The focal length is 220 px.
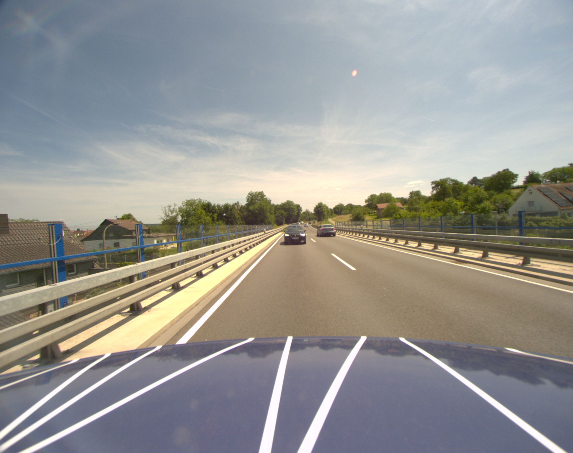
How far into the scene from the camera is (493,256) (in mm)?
7998

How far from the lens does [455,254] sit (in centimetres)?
888

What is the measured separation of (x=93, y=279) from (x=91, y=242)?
4533 cm

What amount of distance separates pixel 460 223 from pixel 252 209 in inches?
1899

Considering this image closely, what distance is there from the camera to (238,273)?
7.92 m

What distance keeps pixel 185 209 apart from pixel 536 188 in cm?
9195

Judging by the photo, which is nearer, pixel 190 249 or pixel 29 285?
pixel 29 285

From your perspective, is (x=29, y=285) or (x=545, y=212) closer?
(x=29, y=285)

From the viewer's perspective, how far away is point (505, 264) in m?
6.80

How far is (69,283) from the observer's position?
16.0 m

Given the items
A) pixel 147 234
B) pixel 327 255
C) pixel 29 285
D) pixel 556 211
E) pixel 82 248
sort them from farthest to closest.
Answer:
pixel 147 234, pixel 556 211, pixel 82 248, pixel 29 285, pixel 327 255

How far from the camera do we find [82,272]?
64.9ft

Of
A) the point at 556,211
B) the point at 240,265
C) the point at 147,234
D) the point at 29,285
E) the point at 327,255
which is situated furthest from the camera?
the point at 147,234

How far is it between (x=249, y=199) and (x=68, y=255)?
160ft

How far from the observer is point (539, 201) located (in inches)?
1637

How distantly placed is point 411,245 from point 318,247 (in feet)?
18.5

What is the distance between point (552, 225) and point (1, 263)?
65363mm

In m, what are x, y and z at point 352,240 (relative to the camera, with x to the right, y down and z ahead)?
(5.86, 1.24, 19.29)

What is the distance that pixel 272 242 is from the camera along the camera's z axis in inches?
799

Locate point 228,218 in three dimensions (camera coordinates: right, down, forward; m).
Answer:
(-13.56, -1.93, 51.63)

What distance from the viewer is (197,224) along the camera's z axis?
40.4 metres

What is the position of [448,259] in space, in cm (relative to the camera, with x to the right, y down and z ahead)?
(629, 129, 835)

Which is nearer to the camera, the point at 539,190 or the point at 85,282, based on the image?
the point at 85,282
